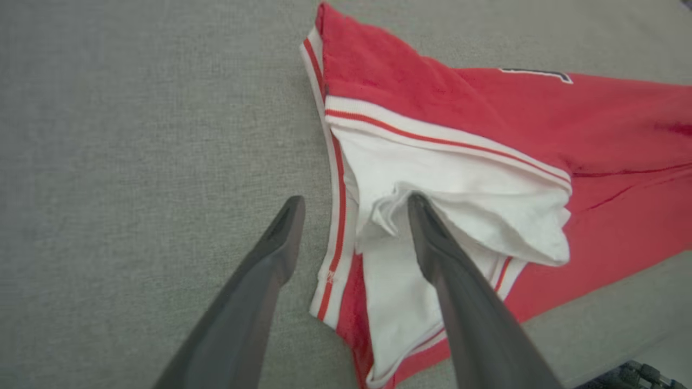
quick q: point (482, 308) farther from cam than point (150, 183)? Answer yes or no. no
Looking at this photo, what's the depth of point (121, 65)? around 16 cm
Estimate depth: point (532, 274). around 16 cm
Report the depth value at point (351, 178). around 15 cm
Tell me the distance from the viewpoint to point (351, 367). around 14 cm
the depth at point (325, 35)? around 15 cm
